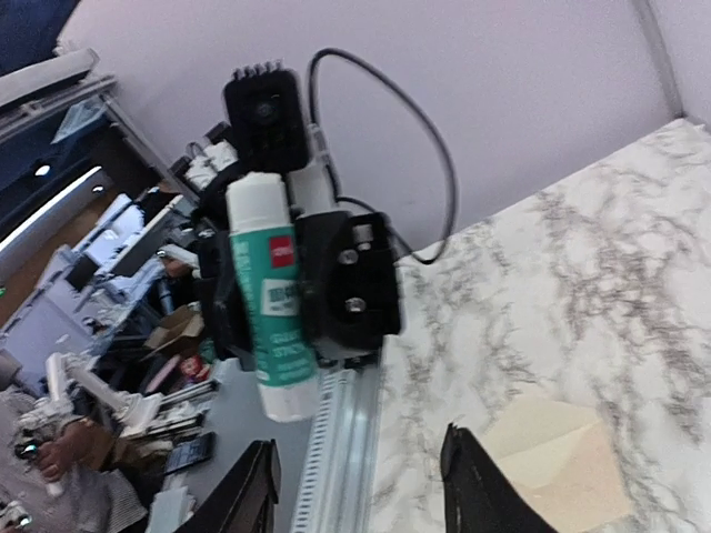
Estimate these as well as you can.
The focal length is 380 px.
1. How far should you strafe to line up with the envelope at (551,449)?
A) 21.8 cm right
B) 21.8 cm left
A
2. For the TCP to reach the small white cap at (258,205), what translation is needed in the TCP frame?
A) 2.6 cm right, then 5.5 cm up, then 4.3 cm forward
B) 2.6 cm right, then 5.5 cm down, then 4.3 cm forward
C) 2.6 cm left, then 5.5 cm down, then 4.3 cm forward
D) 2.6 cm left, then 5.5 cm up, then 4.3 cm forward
D
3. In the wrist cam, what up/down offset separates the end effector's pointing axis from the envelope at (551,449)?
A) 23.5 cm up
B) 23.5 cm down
B
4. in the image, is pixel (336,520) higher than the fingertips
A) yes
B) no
B
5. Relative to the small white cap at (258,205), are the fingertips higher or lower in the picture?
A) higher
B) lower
B
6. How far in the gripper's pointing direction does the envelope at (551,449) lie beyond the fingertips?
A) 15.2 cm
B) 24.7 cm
A
